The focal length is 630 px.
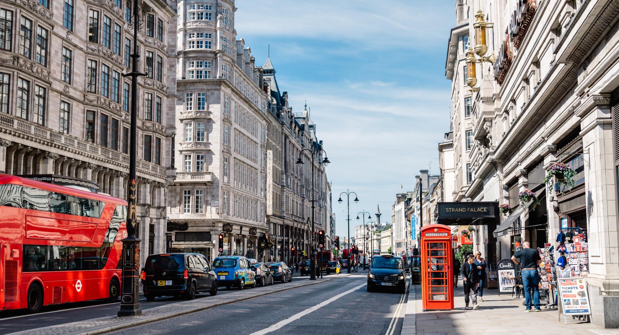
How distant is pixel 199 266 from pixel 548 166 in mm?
14117

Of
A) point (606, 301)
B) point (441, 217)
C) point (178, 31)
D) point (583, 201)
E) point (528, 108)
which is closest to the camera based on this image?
point (606, 301)

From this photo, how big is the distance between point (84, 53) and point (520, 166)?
26.0 m

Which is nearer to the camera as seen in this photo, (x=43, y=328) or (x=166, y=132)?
(x=43, y=328)

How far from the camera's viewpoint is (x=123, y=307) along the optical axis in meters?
16.2

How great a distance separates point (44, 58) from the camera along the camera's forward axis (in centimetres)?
3341

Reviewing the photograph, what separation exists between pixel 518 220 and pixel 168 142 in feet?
101

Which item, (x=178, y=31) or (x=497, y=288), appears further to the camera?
(x=178, y=31)

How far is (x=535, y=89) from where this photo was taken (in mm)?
21234

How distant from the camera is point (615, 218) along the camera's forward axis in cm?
1380

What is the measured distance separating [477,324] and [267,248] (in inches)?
2489

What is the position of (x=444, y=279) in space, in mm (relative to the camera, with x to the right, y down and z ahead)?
(4042, 3347, 18969)

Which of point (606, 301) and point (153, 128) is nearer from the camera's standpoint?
point (606, 301)

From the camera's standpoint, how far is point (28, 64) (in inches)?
1235

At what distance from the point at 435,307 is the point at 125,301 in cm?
891

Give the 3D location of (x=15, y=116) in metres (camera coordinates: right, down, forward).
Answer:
(-13.87, -2.40, 29.92)

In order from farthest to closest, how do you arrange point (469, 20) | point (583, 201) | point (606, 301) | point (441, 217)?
point (469, 20) → point (441, 217) → point (583, 201) → point (606, 301)

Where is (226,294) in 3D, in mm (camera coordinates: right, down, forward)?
(-3650, 5574, 27953)

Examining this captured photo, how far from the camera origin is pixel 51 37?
33844 mm

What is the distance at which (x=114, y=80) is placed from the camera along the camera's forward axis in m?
41.4

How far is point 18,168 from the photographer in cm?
3084

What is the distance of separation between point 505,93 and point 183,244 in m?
40.4

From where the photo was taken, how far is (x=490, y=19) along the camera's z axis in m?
33.3
